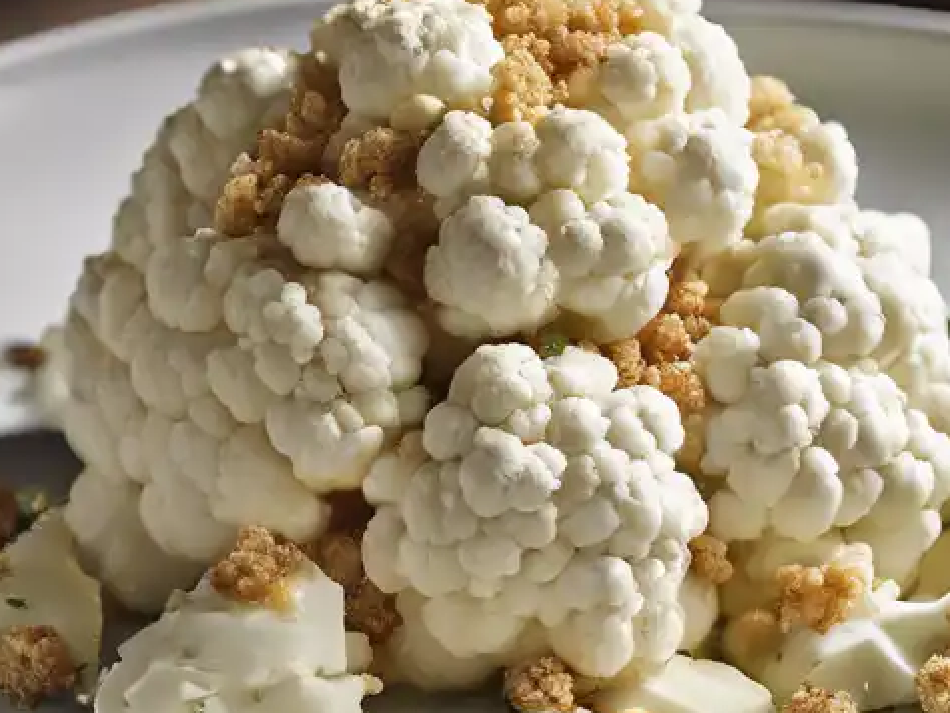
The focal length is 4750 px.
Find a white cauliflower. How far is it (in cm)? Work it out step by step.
Pixel: (817, 410)
Opposite edges: (759, 250), (887, 574)
Size in the image = sqrt((887 - 759)^2 + (574 - 250)^2) = 348 px
True size: about 4.6 cm
Distance = focal length * true size / size in the image = 4750 * 4.6 / 348 = 62.8 cm
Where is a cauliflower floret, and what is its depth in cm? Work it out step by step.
Pixel: (541, 516)
Opposite edges: (406, 438), (679, 610)
Size in the image = sqrt((679 - 406)^2 + (610 - 438)^2) = 323 px
True size: about 4.2 cm
Distance = focal length * true size / size in the image = 4750 * 4.2 / 323 = 61.8 cm
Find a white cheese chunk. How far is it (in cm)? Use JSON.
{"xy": [36, 594], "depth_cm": 62.4}
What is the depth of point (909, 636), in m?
0.621
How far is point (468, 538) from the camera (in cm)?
61.2
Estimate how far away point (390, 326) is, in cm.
62.5
